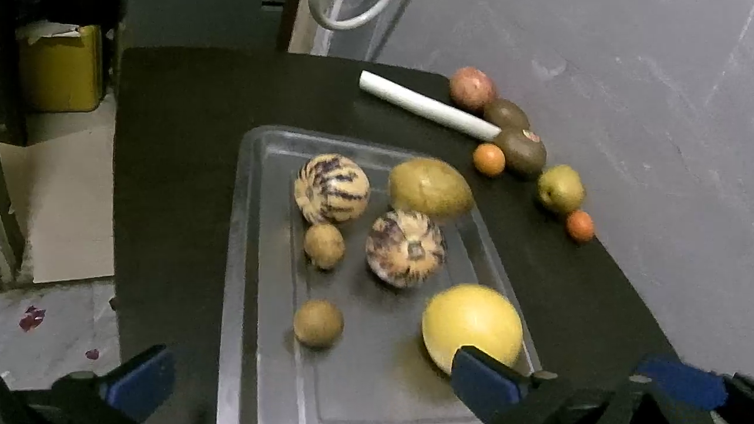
- From this camera angle, which side of the small brown fruit @ (318, 322) should you search to find the reddish fruit @ (471, 88): left or right?
= right
- Suppose a depth-based mist overlay is applied to the picture. Which of the reddish fruit @ (471, 88) or the green-yellow mango would be hidden more by the mist?
= the reddish fruit
- The reddish fruit @ (471, 88) is not as close as the small brown fruit @ (318, 322) to which side edge of the photo, right or left?
= left
- If the photo were rotated 360 degrees, which side would the green apple end up on, left or right?
= right
- Cropping in from just one edge, from which edge, top or bottom, would the small brown fruit @ (318, 322) survive longer than the white tube?
= top
- If the green apple slid sideways at a constant speed, which way, left or right, would get it out of the photo later?
= left
